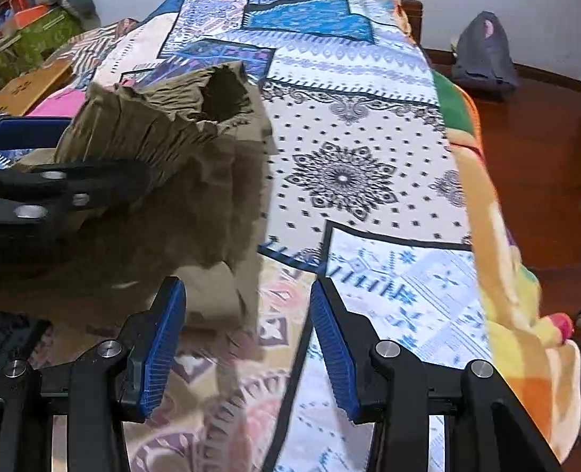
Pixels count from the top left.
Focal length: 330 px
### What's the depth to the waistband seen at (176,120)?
5 in

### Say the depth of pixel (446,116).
14 in

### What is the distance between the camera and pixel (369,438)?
6 in

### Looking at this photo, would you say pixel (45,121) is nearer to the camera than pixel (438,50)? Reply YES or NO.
YES

